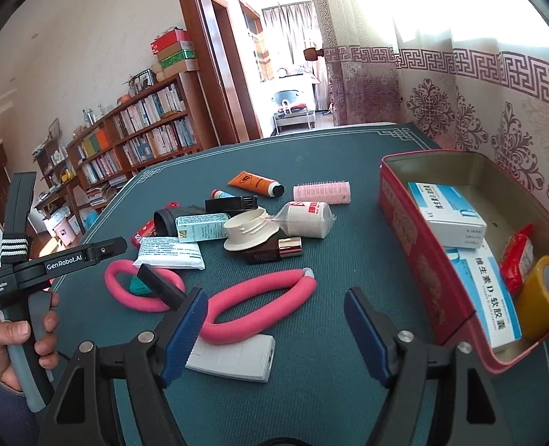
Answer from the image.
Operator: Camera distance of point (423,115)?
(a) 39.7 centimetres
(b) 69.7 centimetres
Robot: a
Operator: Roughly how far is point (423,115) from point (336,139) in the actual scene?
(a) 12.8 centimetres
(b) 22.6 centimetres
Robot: b
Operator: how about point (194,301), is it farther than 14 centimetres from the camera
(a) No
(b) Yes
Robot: a
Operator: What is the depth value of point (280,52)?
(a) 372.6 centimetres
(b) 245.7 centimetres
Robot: a
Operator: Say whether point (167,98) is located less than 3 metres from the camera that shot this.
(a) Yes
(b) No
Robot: a
